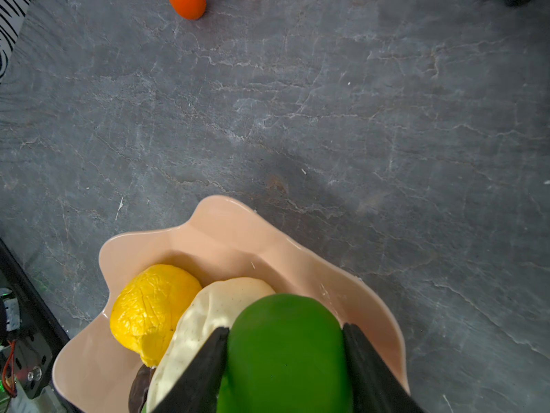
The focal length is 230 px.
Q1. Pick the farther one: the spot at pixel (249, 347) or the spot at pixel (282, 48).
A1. spot at pixel (282, 48)

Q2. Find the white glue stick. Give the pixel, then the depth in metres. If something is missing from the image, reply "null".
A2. null

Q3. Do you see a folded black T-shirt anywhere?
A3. no

